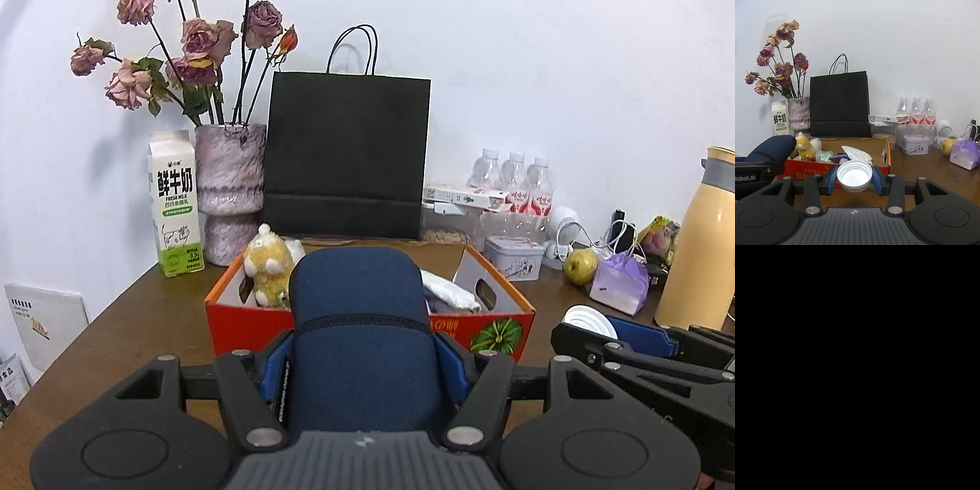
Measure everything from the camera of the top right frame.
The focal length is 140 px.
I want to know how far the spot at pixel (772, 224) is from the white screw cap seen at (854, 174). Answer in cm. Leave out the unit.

9.7

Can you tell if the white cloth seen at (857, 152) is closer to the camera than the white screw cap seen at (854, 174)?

no

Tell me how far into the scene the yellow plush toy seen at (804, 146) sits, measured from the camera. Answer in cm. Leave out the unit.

42.8

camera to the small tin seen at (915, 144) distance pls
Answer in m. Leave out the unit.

0.501

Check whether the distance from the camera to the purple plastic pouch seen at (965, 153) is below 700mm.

yes

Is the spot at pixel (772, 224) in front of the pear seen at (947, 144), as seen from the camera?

yes

